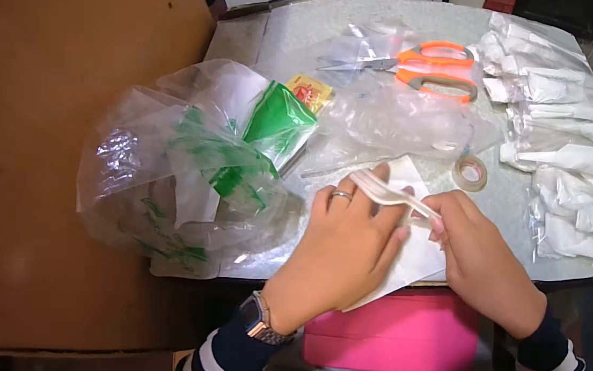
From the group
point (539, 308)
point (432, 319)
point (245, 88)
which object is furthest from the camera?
point (432, 319)

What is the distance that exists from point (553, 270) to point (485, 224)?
0.432 feet

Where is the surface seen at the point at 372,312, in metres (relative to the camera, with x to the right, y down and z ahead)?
(0.095, 0.162, 0.391)

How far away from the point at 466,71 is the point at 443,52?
0.04 m

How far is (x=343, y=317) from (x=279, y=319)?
0.597ft

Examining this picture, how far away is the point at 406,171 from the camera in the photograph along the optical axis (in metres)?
0.34

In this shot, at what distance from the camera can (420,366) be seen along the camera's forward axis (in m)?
0.37

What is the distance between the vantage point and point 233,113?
1.094 ft

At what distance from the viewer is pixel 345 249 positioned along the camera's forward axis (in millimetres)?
256

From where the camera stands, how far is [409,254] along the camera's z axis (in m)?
0.29

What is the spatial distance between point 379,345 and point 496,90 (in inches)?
14.07

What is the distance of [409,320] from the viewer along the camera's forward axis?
0.38 metres

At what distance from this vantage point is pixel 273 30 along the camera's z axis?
17.96 inches

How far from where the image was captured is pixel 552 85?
274 mm

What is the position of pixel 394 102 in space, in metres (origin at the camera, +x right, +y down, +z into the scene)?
(0.098, -0.087, 0.320)

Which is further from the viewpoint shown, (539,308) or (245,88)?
(245,88)

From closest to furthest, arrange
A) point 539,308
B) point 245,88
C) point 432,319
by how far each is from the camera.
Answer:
point 539,308, point 245,88, point 432,319

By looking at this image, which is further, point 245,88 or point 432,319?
point 432,319

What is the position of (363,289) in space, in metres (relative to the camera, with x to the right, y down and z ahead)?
(0.054, 0.084, 0.255)

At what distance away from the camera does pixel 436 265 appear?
289mm

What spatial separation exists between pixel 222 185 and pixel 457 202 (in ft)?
0.68

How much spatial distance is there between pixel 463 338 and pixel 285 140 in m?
0.34
